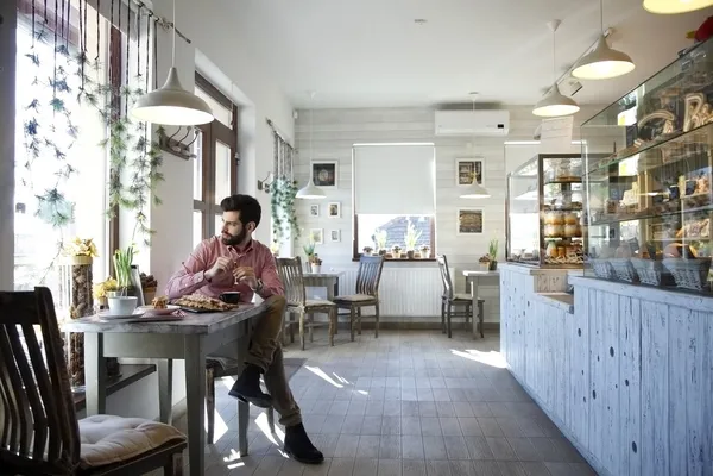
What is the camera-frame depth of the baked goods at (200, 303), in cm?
238.3
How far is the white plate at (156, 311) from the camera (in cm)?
225.9
